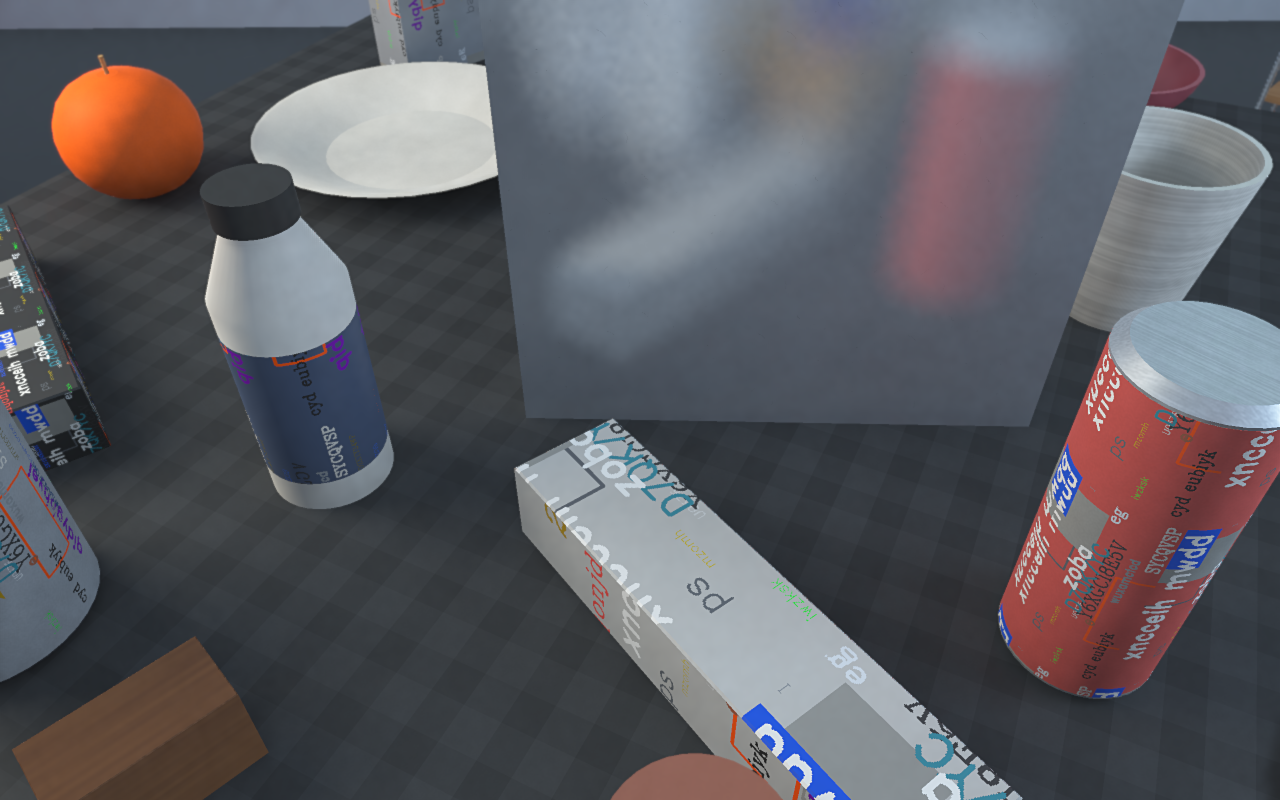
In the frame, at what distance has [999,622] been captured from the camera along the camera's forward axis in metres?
0.34

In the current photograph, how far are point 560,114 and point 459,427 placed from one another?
0.514ft

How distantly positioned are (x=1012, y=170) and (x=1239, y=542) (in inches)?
6.96

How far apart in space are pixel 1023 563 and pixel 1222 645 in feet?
0.29

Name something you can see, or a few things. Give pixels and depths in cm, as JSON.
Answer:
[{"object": "cup", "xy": [1165, 218], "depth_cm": 42.5}, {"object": "plate", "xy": [384, 131], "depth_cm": 64.3}]

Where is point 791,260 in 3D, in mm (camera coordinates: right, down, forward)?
(60, -55, 373)

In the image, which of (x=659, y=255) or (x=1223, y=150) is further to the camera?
(x=1223, y=150)

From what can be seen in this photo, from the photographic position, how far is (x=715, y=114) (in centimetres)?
33.4

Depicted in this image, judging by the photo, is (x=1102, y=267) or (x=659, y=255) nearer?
(x=659, y=255)

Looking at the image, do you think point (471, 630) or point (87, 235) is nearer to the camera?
point (471, 630)

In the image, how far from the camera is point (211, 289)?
0.34 m

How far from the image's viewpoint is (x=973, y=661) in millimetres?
337

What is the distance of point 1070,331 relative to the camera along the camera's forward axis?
480mm

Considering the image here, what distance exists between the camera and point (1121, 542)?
0.28 meters

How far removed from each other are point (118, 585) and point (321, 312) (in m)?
0.14

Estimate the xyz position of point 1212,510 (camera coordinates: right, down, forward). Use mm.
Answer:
(156, 30, 258)

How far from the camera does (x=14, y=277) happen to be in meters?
0.46

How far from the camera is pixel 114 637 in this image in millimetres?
346
